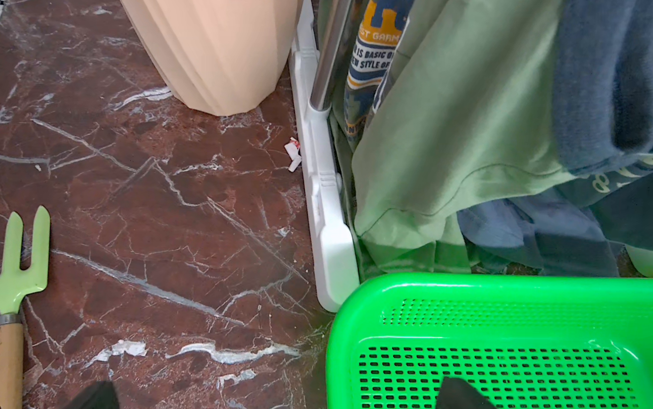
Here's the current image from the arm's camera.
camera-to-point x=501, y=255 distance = 36 cm
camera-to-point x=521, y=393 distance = 35 cm
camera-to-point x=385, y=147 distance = 21 cm
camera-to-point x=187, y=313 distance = 31 cm
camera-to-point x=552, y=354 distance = 37 cm
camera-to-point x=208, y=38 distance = 27 cm
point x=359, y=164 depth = 27 cm
